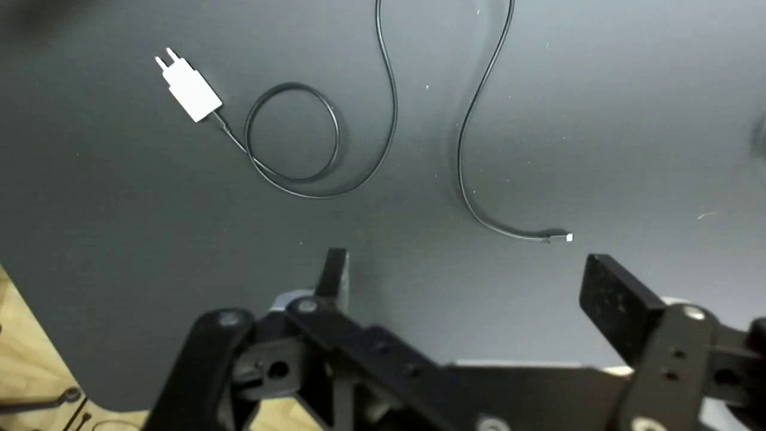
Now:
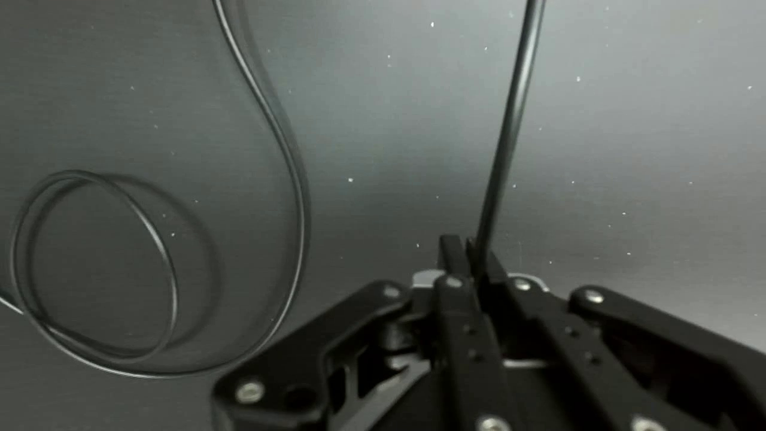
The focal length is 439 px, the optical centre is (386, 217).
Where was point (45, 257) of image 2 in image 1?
[259, 122]
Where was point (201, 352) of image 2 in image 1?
[332, 181]
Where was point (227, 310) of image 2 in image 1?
[348, 159]
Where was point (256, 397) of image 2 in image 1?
on the gripper
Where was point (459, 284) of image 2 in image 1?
on the gripper
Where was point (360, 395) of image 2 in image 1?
on the gripper
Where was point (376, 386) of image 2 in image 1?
on the gripper
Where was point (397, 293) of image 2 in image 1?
on the gripper
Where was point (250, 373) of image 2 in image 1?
on the gripper
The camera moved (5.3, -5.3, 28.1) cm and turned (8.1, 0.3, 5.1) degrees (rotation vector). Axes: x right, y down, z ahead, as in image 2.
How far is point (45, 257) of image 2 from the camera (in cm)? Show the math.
Match in image 1: (259, 122)
Lens distortion: small
With the camera's turn undone = (259, 122) rotated by (-8.1, -0.3, -5.1) degrees = (254, 197)
Shift in x = 254 - 45 = 209 px
Pixels from centre = 254 - 386 = -132 px
Depth = (focal length * move right - pixels from centre * move ahead) / shift = (439 * 5.3 - (-132) * 28.1) / 209 = (2326.7 - (-3709.2)) / 209 = 6035.9 / 209 = 28.9 cm
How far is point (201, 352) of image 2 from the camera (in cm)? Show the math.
Match in image 1: (332, 181)
Lens distortion: small
With the camera's turn undone = (332, 181) rotated by (-8.1, -0.3, -5.1) degrees = (329, 248)
Shift in x = 329 - 201 = 128 px
Pixels from centre = 329 - 386 = -57 px
Depth = (focal length * move right - pixels from centre * move ahead) / shift = (439 * 5.3 - (-57) * 28.1) / 128 = (2326.7 - (-1601.7)) / 128 = 3928.4 / 128 = 30.7 cm
